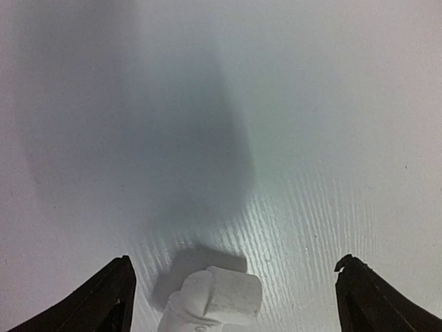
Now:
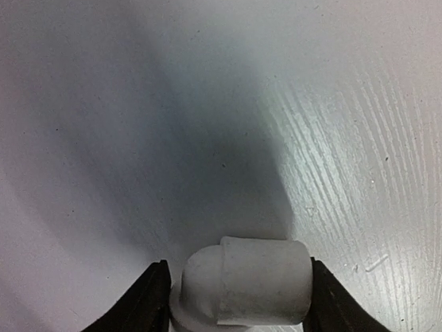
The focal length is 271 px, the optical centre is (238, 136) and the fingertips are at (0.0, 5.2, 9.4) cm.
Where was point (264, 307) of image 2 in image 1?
[236, 306]
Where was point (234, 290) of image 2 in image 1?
[220, 293]
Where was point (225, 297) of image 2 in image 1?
[215, 295]
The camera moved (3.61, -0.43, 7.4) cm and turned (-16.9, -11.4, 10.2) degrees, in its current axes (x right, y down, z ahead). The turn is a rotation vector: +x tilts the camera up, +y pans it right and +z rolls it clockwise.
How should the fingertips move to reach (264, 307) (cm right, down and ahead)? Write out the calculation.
In image 1: (236, 306)
Lens distortion: too large to triangulate
Depth ~ 7.4 cm
Right of the camera ~ 0.8 cm
Down from the camera ~ 5.5 cm
From the fingertips = (right, down, depth) - fingertips = (0.8, 5.5, 7.4) - (0.0, 5.2, 9.4) = (0.8, 0.3, -2.0) cm
Between the fingers? yes
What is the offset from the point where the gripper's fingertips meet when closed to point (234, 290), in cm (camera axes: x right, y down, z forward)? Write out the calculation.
In image 1: (220, 293)
Lens distortion: too large to triangulate
Depth ~ 7.5 cm
Right of the camera ~ -0.1 cm
Down from the camera ~ 4.8 cm
From the fingertips = (right, down, depth) - fingertips = (-0.1, 4.8, 7.5) - (0.0, 5.2, 9.4) = (-0.1, -0.4, -1.9) cm
Between the fingers? maybe
